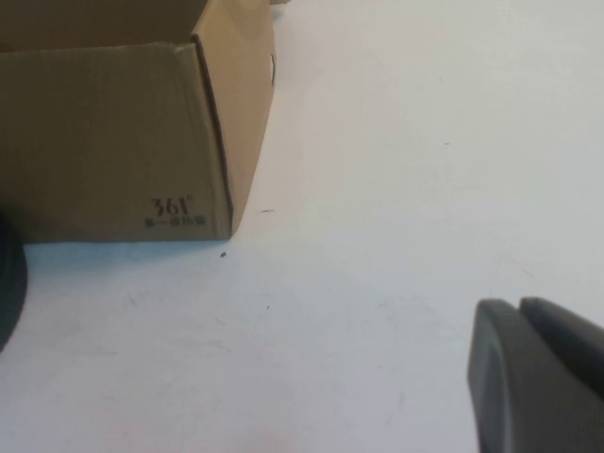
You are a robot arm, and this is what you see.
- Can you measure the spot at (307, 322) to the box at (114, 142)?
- About 5.5 inches
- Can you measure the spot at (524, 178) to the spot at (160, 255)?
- About 9.2 inches
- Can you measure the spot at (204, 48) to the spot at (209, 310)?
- About 5.4 inches
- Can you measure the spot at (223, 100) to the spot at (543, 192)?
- About 8.0 inches
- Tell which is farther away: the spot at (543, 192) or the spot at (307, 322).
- The spot at (543, 192)
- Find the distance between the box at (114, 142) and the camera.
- About 12.0 inches
